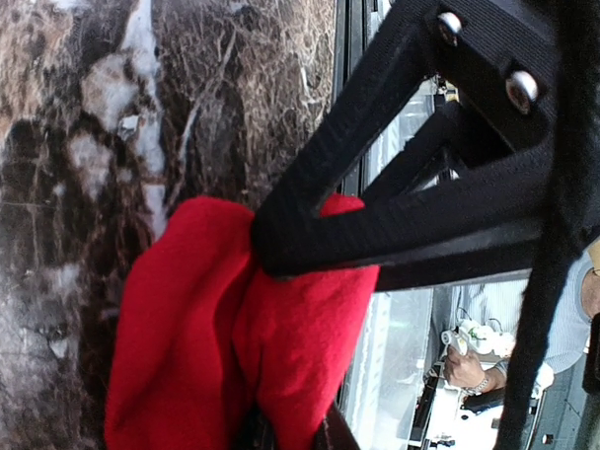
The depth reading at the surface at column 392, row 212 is 6.3 cm.
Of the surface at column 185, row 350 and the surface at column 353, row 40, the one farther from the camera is the surface at column 353, row 40.
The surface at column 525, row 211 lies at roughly 4.9 cm from the camera.
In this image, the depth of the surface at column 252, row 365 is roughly 7.2 cm.
